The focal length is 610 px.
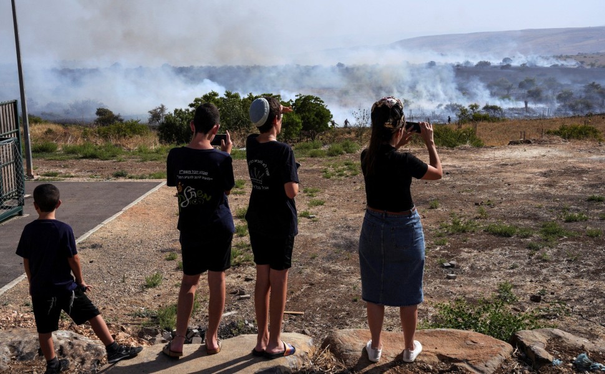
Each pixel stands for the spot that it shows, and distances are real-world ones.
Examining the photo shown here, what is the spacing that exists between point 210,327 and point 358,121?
1560cm

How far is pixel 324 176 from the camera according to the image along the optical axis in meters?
13.4

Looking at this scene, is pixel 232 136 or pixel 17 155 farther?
pixel 232 136

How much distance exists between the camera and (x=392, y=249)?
3.62 meters

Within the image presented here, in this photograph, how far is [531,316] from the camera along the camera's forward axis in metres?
5.05

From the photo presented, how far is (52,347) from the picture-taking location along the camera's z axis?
12.6ft

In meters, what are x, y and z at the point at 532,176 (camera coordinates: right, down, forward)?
(4.80, -0.21, 12.67)

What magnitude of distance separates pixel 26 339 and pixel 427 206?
7.40 metres

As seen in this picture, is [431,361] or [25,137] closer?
[431,361]

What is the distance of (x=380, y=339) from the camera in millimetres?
3818

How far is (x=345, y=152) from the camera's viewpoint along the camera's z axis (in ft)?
56.2

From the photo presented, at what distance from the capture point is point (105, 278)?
6664mm

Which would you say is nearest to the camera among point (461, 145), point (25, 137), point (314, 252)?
point (314, 252)

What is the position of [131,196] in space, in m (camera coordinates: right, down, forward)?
(-3.12, 0.17, 11.09)

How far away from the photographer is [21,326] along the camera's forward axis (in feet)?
15.8

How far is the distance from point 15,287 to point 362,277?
4.06 m

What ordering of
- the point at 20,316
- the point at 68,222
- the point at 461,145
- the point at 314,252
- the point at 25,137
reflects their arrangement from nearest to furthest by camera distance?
the point at 20,316
the point at 314,252
the point at 68,222
the point at 25,137
the point at 461,145

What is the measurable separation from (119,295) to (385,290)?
345cm

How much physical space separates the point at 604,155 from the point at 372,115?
13.9 metres

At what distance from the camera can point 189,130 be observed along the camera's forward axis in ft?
77.6

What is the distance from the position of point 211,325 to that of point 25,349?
1.32m

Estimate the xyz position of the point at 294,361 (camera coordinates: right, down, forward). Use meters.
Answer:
(-0.05, 1.10, 3.81)

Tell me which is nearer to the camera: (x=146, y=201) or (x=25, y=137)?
(x=146, y=201)
